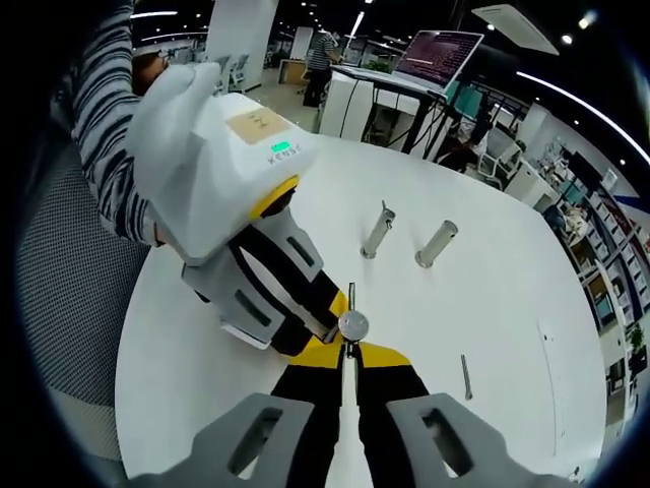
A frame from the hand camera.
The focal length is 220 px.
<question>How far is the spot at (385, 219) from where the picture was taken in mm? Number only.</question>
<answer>197</answer>
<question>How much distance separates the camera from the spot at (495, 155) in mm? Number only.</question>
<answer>1735</answer>
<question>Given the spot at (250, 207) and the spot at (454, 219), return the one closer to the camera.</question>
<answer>spot at (250, 207)</answer>
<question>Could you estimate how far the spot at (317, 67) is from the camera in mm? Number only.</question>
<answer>2359</answer>
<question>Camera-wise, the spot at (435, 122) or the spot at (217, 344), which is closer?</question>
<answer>spot at (217, 344)</answer>
